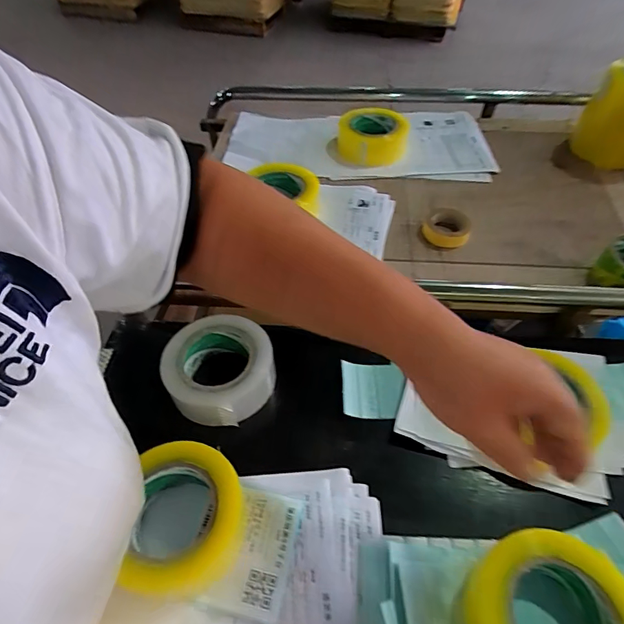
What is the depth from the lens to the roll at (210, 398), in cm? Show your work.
Edge pixels: (159, 370), (275, 370)
Actual size parallel to the image plane ≈ 14.2 cm
Size in pixels = 275 - 159 = 116 px
Focal length ≈ 410 px
Distance = focal length * actual size / size in pixels = 410 * 14.2 / 116 = 50.2 cm
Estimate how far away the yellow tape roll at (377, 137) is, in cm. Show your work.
Edge pixels: (336, 137), (408, 137)
Actual size parallel to the image plane ≈ 13.5 cm
Size in pixels = 408 - 336 = 72 px
Distance = focal length * actual size / size in pixels = 410 * 13.5 / 72 = 76.9 cm
